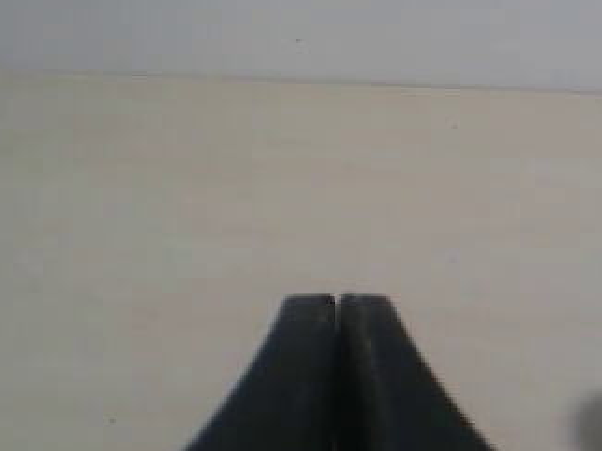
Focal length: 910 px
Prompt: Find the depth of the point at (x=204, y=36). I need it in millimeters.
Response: 667

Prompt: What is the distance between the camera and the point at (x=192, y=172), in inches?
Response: 22.5

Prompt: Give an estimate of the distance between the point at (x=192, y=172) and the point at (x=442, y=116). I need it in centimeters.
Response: 18.9

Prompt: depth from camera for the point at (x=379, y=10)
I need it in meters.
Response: 0.647

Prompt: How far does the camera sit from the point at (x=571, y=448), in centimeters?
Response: 38.7

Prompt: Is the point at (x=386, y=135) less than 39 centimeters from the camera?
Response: no

